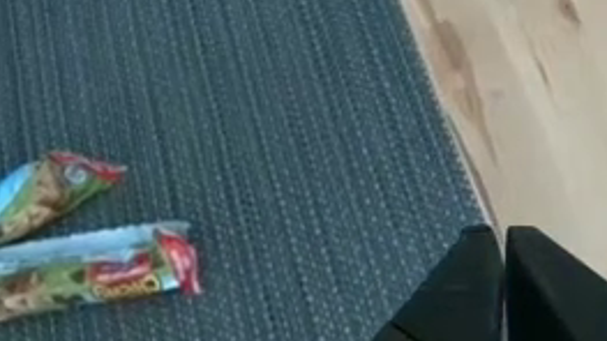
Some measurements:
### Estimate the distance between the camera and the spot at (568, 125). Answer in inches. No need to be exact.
14 inches

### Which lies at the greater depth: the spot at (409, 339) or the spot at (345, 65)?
the spot at (345, 65)

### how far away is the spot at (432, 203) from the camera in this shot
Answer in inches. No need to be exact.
15 inches

